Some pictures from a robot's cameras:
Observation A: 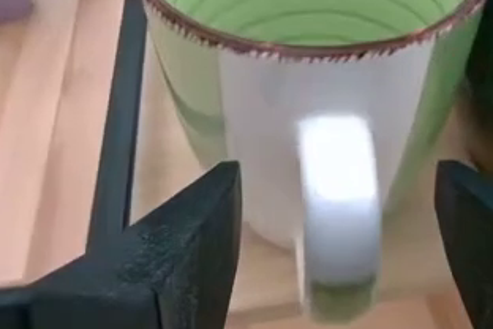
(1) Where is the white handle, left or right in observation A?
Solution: right
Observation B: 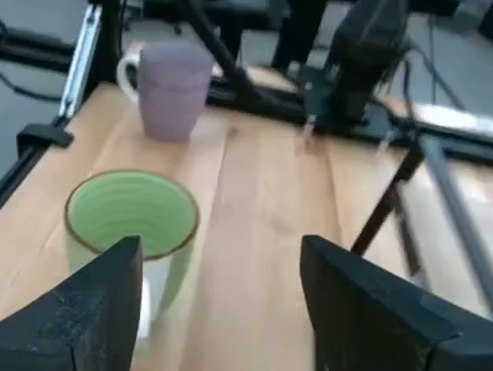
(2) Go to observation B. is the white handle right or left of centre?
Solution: left
